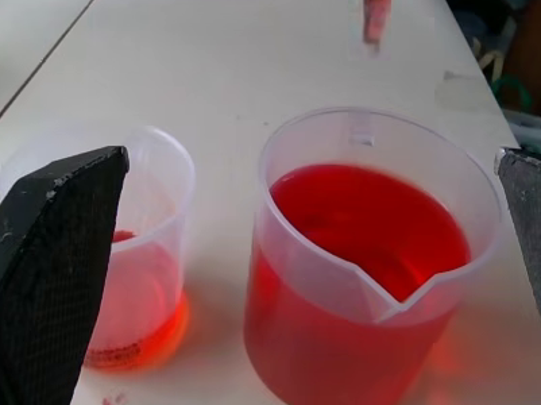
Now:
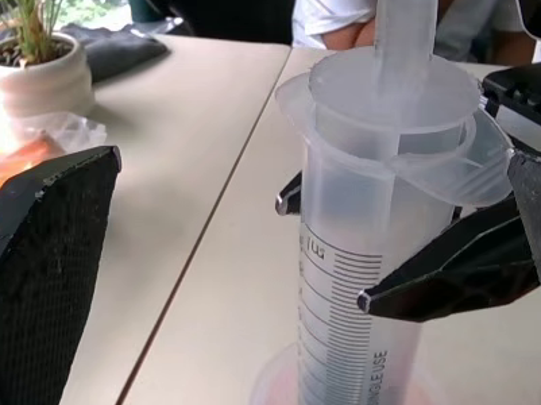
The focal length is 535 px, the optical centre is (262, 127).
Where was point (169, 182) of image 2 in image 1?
out of view
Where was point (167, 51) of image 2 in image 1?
out of view
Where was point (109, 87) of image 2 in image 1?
out of view
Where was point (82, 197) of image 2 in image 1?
on the gripper
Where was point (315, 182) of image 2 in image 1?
moved
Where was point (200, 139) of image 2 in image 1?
[27, 14]
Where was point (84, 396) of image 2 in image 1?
out of view
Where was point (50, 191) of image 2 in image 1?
on the gripper
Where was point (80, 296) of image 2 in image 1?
on the gripper
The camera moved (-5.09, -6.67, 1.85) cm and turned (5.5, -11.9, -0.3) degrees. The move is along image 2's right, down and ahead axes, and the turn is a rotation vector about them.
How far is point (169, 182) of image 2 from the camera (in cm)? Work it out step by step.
Match in image 1: out of view, so can't triangulate
Depth by eye ≈ 44.8 cm
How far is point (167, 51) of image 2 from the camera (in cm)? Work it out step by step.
Match in image 1: out of view, so can't triangulate
Depth by eye ≈ 67.9 cm
